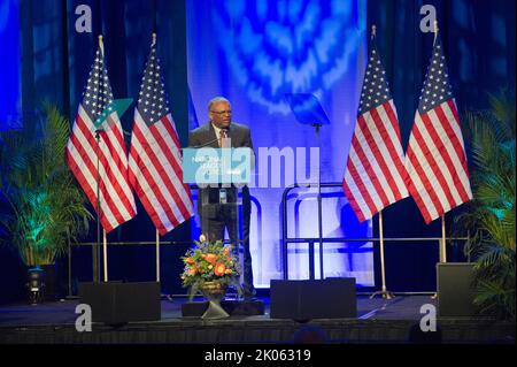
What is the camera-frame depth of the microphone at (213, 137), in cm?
1667.2
